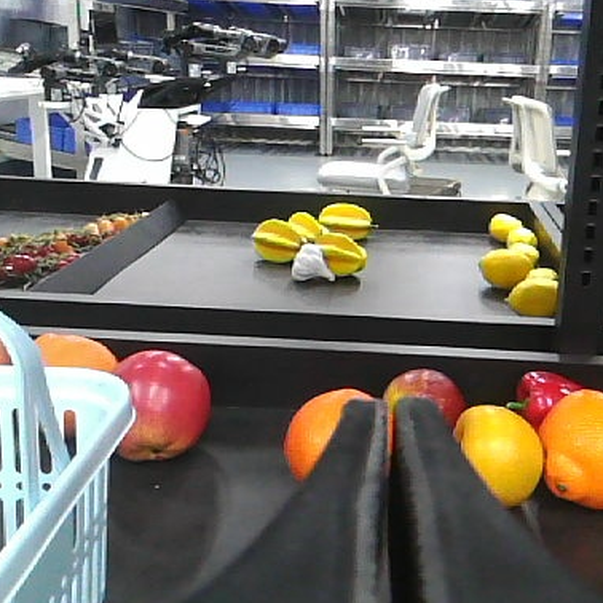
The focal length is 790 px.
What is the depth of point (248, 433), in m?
0.78
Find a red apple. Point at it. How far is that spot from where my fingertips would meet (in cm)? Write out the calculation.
Where the fingertips would meet: at (395, 456), depth ≈ 12.0 cm
Red apple: at (171, 394), depth ≈ 69.1 cm
Ahead = object depth − fingertip depth = 69.1 − 12.0 = 57.1 cm
Right of the fingertips ≈ -19.5 cm
Down from the fingertips ≈ 8.8 cm
Straight-line distance = √(ahead² + right² + down²) = √(57.1² + (-19.5)² + 8.8²) = 61.0 cm
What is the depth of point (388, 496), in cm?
10.1
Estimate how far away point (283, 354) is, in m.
0.81
